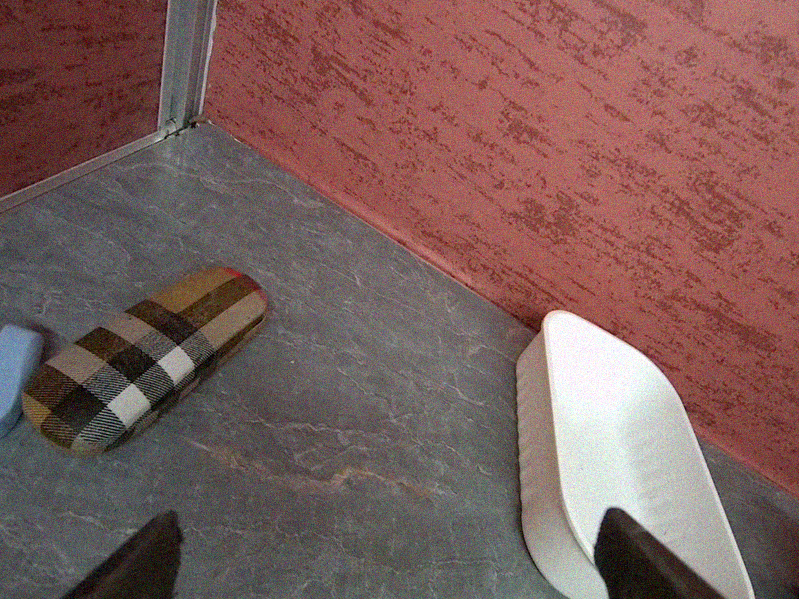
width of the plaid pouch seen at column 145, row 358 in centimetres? 6.5 centimetres
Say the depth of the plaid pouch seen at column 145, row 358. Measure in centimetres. 24.9 centimetres
